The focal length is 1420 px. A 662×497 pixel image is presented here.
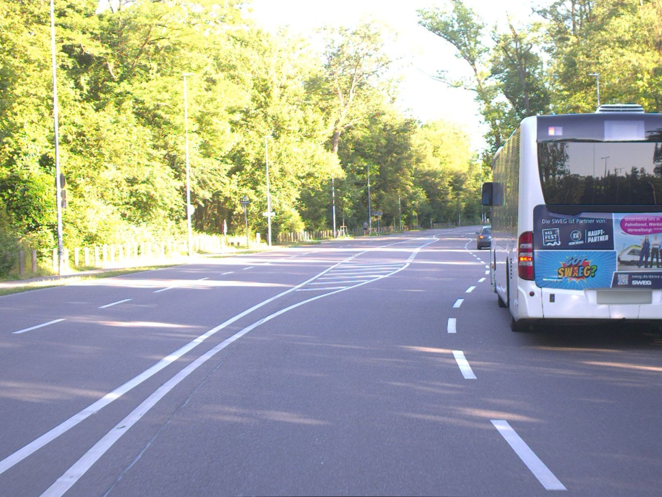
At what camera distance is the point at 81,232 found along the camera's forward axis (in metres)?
55.0

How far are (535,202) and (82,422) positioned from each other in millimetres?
7098

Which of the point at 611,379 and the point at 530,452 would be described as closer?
the point at 530,452

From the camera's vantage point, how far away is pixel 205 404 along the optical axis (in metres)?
12.3

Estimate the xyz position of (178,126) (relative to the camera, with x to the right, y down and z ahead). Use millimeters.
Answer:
(-8581, -6797, 79891)

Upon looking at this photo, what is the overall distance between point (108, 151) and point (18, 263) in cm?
2181

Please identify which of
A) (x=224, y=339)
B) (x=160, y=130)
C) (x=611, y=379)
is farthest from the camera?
(x=160, y=130)

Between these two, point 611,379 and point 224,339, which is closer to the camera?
point 611,379

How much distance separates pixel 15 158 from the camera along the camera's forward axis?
179 ft

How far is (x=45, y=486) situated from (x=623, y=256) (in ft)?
31.1

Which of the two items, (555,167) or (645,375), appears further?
(555,167)

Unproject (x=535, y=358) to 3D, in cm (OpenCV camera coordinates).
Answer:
(240, 128, 1667)

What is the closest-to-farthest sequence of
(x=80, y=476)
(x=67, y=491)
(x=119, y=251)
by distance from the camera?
1. (x=67, y=491)
2. (x=80, y=476)
3. (x=119, y=251)

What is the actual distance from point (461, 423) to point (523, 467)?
202cm

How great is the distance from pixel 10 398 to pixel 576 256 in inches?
272

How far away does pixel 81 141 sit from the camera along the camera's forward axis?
203 feet

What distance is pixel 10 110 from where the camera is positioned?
44475 millimetres

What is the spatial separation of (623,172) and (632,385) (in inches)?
129

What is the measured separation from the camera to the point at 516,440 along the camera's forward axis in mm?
10412

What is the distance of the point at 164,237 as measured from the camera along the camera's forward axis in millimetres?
72594

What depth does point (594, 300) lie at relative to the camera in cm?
1641

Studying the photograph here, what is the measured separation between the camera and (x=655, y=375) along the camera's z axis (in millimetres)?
14806

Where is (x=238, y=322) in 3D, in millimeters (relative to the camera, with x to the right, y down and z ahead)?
(-1476, 1164, 22619)
